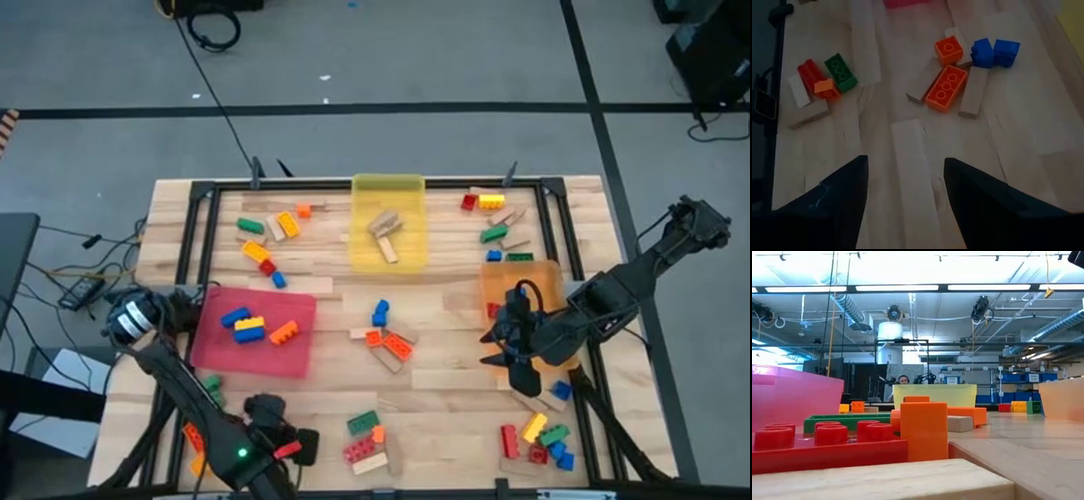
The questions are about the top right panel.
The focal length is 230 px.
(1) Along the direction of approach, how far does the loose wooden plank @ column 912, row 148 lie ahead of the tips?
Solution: 192 mm
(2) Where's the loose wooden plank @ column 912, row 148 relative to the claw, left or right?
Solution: right
